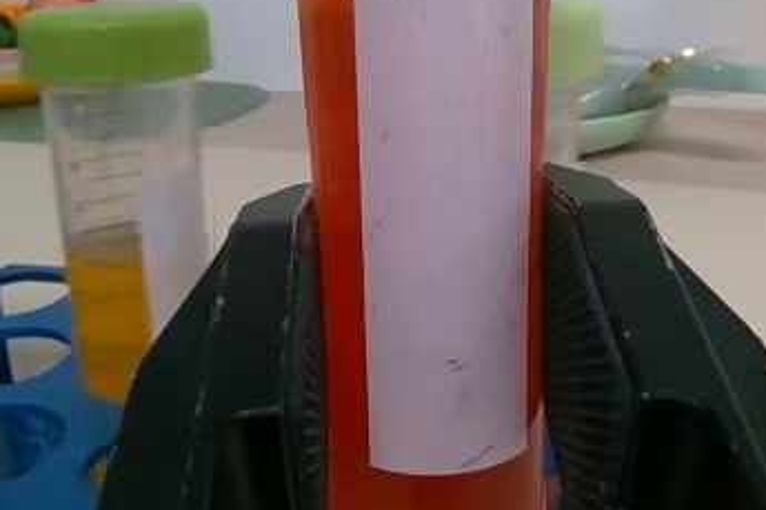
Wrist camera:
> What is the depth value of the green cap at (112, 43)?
0.148 meters
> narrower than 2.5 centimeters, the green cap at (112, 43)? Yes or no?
Yes
